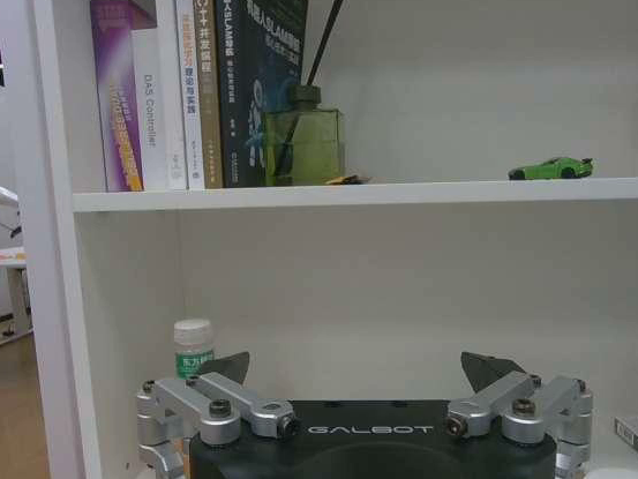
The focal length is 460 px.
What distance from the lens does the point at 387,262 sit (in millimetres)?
654

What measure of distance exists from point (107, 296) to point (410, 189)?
344 millimetres

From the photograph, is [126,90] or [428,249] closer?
[126,90]

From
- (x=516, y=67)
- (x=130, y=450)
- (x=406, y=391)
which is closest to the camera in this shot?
(x=130, y=450)

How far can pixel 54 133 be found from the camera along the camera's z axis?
442mm

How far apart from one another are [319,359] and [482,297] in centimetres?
25.8

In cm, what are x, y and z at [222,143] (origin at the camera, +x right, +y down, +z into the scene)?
(-10.0, -9.9, 47.8)

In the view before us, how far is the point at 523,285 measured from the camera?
63.4 cm

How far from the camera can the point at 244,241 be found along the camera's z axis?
67.6cm

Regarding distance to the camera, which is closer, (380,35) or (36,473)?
(380,35)

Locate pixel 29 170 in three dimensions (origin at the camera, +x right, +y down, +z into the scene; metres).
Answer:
(-0.442, -0.105, 0.708)

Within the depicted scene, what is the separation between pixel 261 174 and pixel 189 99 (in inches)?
4.25

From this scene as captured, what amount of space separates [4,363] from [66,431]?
9.380 ft

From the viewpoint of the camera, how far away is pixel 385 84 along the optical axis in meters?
0.631

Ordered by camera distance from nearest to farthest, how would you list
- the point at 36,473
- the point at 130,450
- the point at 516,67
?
the point at 130,450 < the point at 516,67 < the point at 36,473

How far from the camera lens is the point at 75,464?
29.22 inches

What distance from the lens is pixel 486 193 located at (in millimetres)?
399

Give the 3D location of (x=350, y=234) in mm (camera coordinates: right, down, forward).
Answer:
(45, -6, 656)

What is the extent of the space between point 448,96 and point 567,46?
0.165 meters

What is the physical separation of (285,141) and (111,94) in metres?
0.191

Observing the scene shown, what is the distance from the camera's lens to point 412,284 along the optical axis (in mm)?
653

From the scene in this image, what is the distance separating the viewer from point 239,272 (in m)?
0.681

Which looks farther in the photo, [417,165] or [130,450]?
[417,165]
